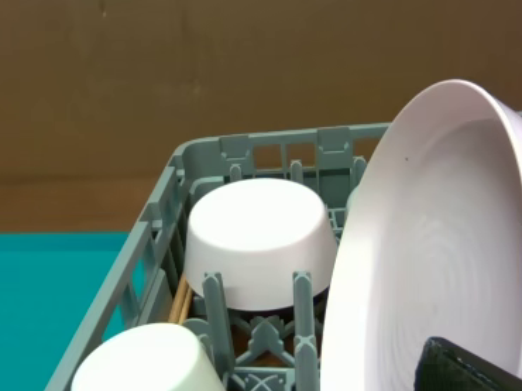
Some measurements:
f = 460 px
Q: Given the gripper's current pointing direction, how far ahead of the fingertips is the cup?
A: 5.1 centimetres
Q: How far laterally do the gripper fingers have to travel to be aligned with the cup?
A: left 1.4 centimetres
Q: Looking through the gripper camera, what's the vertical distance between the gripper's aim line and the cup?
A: down 6.3 centimetres
